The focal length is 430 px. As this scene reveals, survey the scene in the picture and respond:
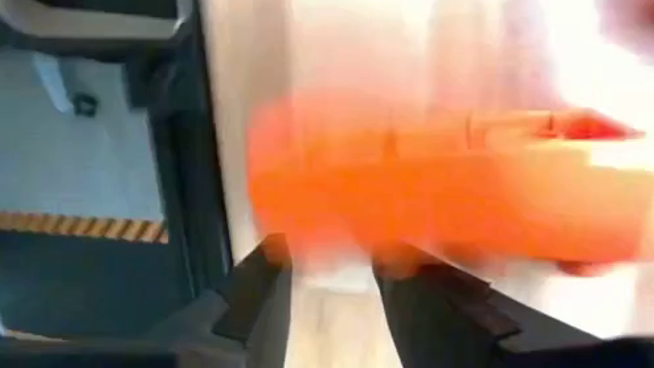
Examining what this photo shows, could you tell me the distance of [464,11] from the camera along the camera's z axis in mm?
95

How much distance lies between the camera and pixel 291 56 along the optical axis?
0.110 meters

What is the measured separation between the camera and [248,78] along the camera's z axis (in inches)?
4.54

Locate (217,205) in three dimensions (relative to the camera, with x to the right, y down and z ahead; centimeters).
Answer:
(-3.3, 0.7, 12.8)

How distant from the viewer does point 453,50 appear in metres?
0.098

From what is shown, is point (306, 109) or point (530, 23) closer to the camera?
point (530, 23)

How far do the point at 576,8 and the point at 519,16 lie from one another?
0.034ft

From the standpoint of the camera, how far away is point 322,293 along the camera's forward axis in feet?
0.406

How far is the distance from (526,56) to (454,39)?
0.015 m

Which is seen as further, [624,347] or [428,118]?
[428,118]

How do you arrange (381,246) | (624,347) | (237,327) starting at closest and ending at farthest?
(624,347) → (237,327) → (381,246)

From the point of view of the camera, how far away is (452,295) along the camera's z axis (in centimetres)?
7.3

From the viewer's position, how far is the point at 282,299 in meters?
0.082

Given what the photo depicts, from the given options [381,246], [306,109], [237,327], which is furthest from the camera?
[306,109]

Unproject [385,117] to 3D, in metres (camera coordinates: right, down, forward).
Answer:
(0.014, -0.016, 0.107)

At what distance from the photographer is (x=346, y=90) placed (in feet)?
0.354

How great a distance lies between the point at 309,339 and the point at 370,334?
0.063 feet

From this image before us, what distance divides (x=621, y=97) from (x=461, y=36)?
34mm

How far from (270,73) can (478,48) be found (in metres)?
0.051

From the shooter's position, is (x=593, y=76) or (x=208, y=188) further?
(x=208, y=188)

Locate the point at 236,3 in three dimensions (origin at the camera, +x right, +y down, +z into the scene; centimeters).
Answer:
(-2.4, -4.8, 11.1)

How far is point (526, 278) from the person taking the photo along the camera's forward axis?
0.107 meters

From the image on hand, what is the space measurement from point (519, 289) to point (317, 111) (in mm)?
67
